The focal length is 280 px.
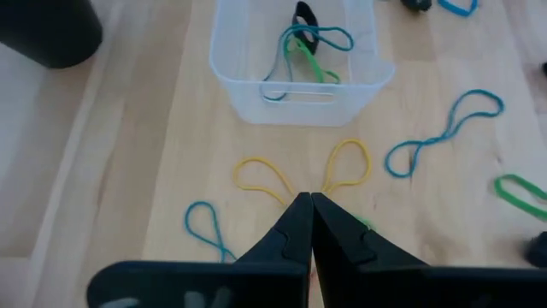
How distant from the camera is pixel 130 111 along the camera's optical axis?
0.282 metres

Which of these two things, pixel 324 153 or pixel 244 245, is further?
pixel 324 153

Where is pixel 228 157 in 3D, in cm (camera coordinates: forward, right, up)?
(26.6, -4.5, -0.1)

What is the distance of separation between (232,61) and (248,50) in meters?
0.028

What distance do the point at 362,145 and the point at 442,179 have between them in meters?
0.081

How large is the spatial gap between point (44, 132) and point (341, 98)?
0.948 feet

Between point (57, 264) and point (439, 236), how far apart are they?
0.331 metres

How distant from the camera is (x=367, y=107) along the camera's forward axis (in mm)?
286

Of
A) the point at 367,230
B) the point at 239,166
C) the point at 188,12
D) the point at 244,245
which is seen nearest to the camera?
the point at 367,230

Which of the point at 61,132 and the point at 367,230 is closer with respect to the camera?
the point at 367,230

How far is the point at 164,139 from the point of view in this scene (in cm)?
27.2

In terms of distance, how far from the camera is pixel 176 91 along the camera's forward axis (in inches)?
11.40

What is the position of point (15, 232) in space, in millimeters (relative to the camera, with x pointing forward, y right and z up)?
(241, -228, -66)

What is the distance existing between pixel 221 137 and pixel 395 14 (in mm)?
255

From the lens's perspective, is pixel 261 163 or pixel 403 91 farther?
pixel 403 91

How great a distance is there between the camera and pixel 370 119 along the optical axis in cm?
28.2

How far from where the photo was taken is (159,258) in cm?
23.5

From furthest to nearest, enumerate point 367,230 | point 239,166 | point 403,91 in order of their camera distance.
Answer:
1. point 403,91
2. point 239,166
3. point 367,230

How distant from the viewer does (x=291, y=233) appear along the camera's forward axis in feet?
0.232

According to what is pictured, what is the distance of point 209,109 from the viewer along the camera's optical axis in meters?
0.283

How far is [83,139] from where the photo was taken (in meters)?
0.271

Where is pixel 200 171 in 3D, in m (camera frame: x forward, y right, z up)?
(0.261, -0.071, -0.013)

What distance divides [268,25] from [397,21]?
0.498 feet
